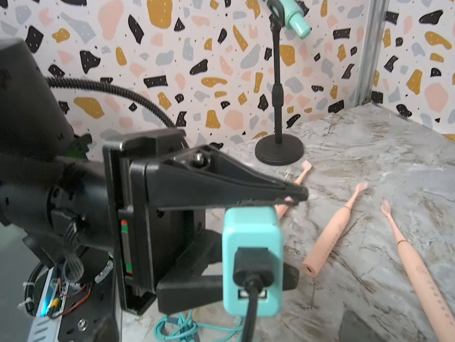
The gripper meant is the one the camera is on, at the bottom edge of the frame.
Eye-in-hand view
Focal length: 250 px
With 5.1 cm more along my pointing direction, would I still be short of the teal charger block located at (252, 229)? No
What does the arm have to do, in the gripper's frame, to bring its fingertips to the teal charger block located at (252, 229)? Right 0.8 cm, up 2.4 cm, forward 2.4 cm
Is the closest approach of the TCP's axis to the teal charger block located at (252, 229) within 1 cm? No
